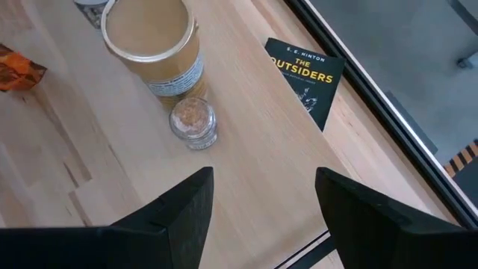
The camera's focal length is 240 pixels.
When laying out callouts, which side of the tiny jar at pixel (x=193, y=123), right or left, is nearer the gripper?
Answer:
right
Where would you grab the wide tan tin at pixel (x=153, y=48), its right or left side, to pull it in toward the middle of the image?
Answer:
right
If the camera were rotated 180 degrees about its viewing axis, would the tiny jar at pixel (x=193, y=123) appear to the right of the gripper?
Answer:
yes
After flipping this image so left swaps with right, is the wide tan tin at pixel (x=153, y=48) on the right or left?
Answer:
right
